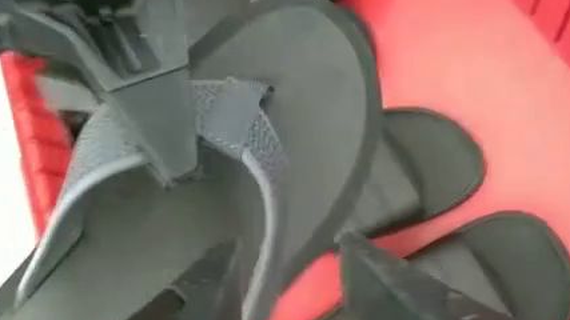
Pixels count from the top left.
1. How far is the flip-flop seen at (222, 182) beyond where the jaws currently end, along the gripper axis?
2 in in the pointing direction.
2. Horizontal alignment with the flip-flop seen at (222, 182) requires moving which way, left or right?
Left!
